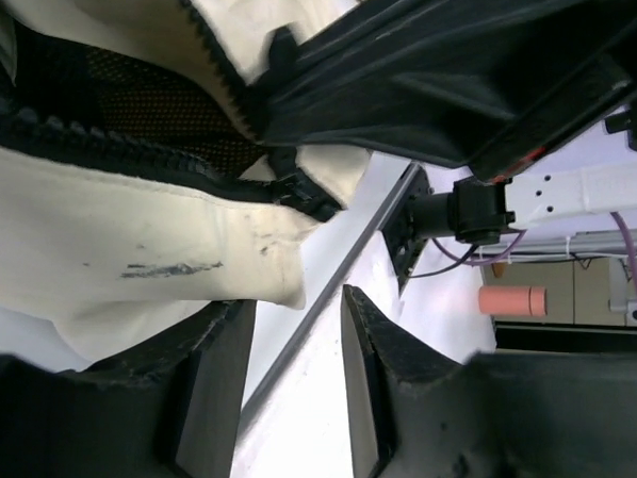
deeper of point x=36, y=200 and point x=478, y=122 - point x=478, y=122
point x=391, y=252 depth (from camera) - 21.4 in
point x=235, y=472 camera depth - 11.7 in
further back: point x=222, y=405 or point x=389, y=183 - point x=389, y=183
